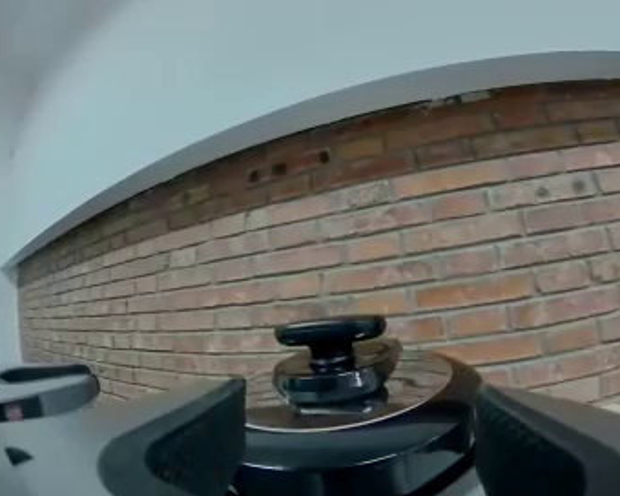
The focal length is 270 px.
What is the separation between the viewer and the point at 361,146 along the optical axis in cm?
58.7

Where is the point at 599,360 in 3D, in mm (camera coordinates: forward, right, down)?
(325, 531, 215)

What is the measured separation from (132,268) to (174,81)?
0.599 metres

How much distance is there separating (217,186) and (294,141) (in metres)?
0.248

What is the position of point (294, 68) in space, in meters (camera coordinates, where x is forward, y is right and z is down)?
(0.520, -0.042, -0.369)

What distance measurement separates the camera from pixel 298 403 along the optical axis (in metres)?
0.149

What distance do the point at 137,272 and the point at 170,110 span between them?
0.514m

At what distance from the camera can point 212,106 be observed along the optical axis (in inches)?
23.75

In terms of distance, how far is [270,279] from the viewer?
2.094ft

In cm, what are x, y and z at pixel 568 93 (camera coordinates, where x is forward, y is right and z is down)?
(39.6, 54.3, -34.7)

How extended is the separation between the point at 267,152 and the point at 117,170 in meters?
0.467

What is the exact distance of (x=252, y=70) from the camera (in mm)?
568

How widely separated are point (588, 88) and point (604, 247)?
0.366m

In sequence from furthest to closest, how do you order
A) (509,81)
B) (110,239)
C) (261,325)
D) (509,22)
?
(110,239) → (261,325) → (509,81) → (509,22)

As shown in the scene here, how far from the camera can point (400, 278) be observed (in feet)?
1.677

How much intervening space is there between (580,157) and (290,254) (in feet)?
2.152

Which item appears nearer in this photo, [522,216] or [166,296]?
[522,216]

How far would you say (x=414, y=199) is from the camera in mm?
523

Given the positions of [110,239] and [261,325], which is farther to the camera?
[110,239]

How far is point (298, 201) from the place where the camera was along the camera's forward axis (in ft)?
2.084

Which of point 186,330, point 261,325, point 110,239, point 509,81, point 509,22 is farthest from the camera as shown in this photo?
point 110,239

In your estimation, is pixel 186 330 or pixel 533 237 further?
pixel 186 330

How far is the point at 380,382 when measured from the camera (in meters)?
0.147
